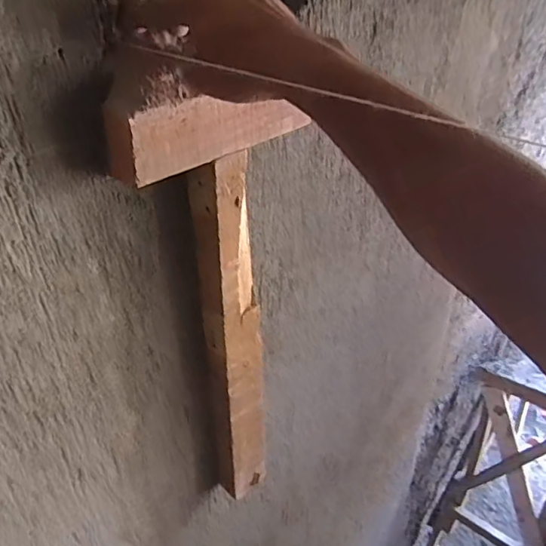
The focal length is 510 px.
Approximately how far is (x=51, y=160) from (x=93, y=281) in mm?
111

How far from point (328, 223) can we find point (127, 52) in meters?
0.393

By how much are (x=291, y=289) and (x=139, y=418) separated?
264mm

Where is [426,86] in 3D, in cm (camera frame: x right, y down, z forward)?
(23.7, -28.8, 78.4)

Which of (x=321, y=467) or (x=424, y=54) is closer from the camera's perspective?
(x=424, y=54)

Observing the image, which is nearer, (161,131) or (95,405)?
(161,131)

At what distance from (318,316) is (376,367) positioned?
36.5 cm

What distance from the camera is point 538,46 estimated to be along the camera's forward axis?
45.95 inches

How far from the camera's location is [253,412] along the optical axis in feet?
2.143

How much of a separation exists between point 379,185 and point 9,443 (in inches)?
14.50

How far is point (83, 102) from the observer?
1.223ft

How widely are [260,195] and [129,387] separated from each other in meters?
0.249

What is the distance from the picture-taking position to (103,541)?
1.898 feet

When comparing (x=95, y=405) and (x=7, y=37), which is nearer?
(x=7, y=37)

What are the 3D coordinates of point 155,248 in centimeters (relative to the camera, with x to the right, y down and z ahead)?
(-11.0, -2.3, 47.9)

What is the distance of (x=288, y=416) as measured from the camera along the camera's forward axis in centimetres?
83.1

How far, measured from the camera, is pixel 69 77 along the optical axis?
35.7 cm

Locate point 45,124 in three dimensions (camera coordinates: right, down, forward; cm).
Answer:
(-15.9, -10.4, 35.7)

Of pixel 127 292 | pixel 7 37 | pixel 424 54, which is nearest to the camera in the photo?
pixel 7 37

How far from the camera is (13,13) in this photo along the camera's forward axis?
31.6 cm

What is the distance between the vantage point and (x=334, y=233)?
732 millimetres

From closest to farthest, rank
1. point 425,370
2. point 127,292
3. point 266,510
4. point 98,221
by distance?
point 98,221 → point 127,292 → point 266,510 → point 425,370

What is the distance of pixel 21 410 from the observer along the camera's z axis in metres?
0.427
